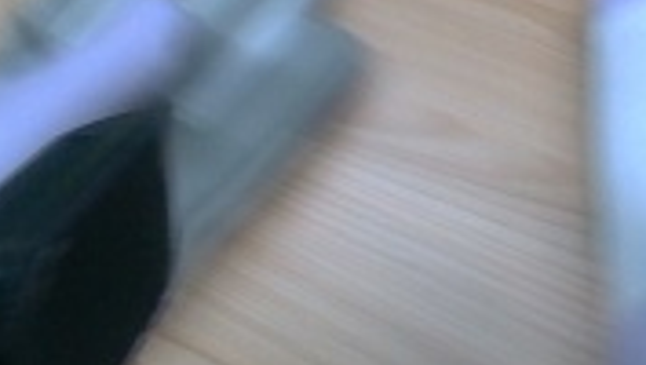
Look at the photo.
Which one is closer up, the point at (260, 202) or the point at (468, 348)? the point at (468, 348)
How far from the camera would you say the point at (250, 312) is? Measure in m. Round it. about 0.23 meters
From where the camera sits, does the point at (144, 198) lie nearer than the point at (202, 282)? yep
